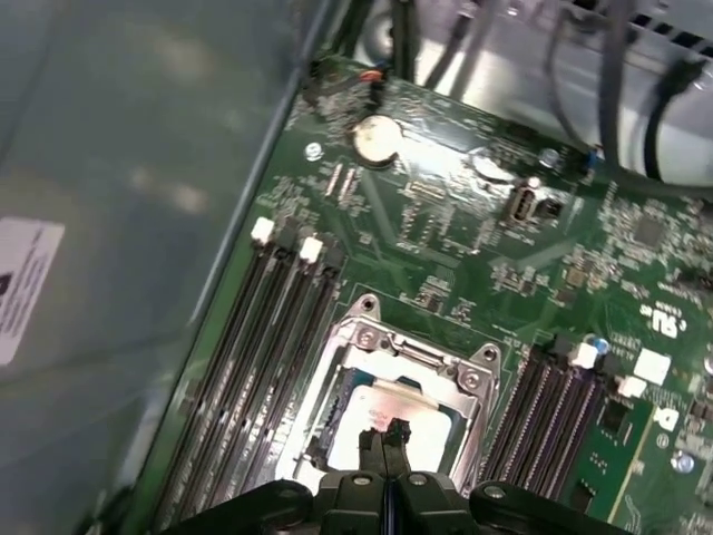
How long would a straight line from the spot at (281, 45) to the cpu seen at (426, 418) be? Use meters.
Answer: 0.157 m
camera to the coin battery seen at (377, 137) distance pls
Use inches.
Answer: 7.4 in
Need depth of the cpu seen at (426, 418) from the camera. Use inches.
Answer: 7.1 in
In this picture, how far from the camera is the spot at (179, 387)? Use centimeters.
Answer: 19.1 cm
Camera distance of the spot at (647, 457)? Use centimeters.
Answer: 18.8 cm
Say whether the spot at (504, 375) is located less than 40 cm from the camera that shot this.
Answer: Yes
